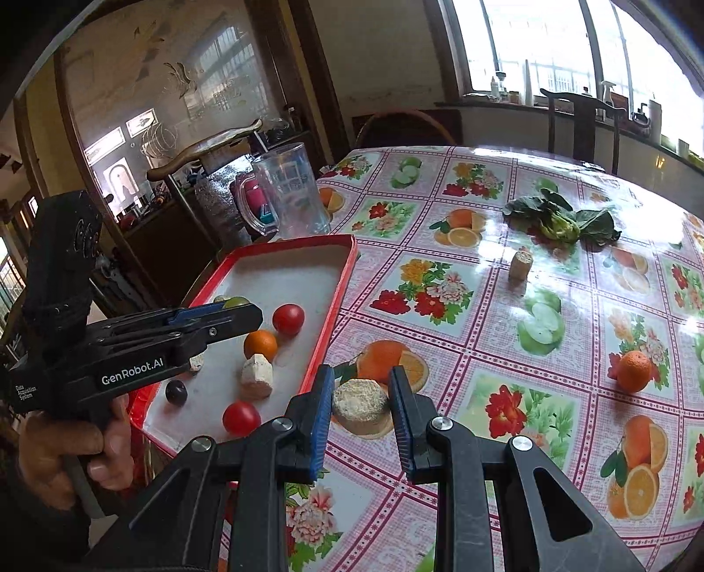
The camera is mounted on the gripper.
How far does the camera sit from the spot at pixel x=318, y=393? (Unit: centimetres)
It's roughly 9.7 centimetres from the lens.
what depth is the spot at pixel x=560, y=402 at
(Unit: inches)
I'd say 6.2 inches.
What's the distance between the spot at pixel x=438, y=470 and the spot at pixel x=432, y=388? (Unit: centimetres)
Approximately 13.9 centimetres.
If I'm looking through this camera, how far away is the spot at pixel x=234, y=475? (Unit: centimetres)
Approximately 6.3 centimetres.
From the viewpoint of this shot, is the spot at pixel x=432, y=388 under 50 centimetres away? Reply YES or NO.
YES
